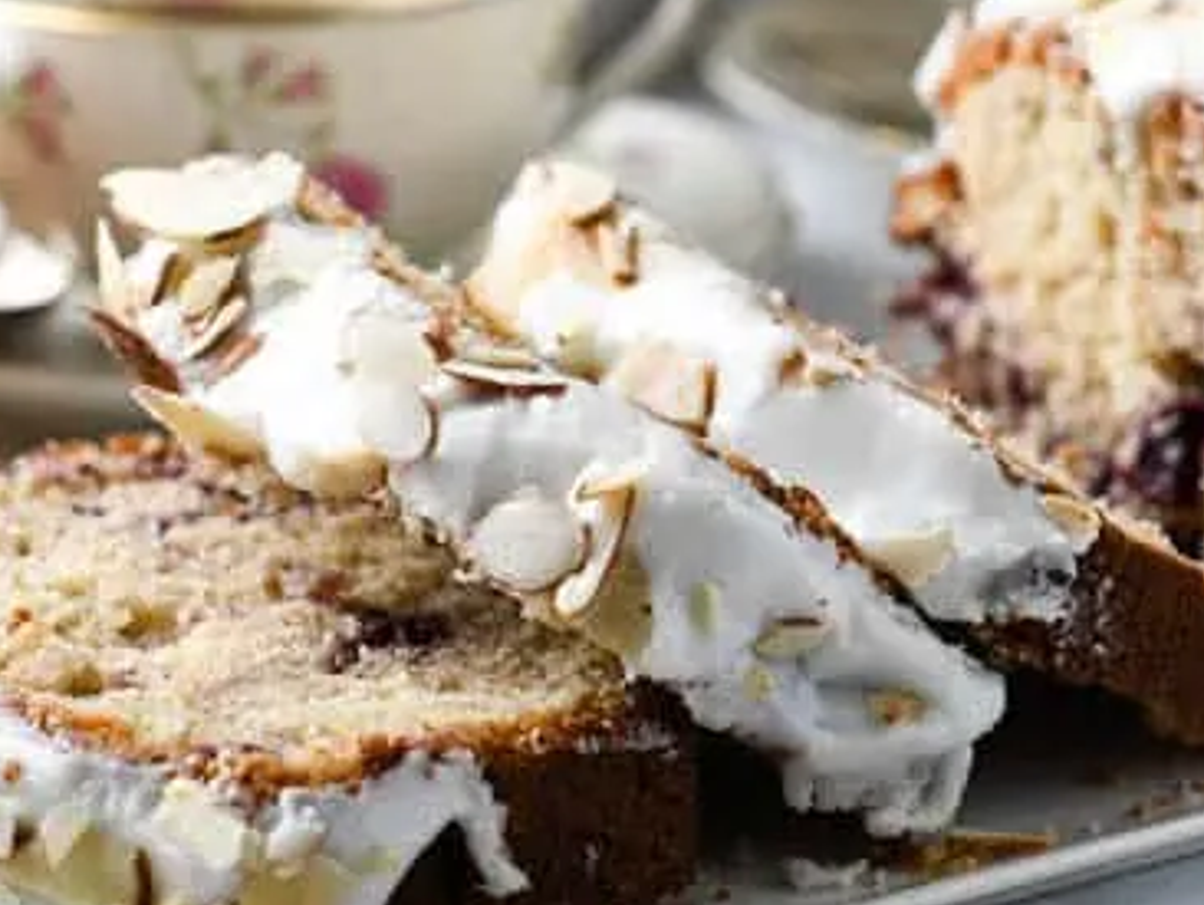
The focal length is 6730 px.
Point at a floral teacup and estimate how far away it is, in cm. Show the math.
Location: (310, 24)
Endpoints: (14, 44), (699, 11)
Apparent size = sqrt((699 - 14)^2 + (44 - 11)^2) = 686 px
True size: about 10.3 cm
Distance = focal length * true size / apparent size = 6730 * 10.3 / 686 = 101.0 cm
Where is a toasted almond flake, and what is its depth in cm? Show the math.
Location: (202, 199)
Endpoints: (110, 205), (297, 192)
Apparent size = sqrt((297 - 110)^2 + (205 - 192)^2) = 187 px
True size: about 2.4 cm
Distance = focal length * true size / apparent size = 6730 * 2.4 / 187 = 86.4 cm
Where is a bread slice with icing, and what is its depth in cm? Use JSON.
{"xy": [205, 735], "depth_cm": 81.1}
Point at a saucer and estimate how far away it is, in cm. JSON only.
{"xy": [610, 139], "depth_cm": 107.8}
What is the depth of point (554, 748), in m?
0.815
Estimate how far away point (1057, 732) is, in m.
0.873
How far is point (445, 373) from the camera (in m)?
0.828
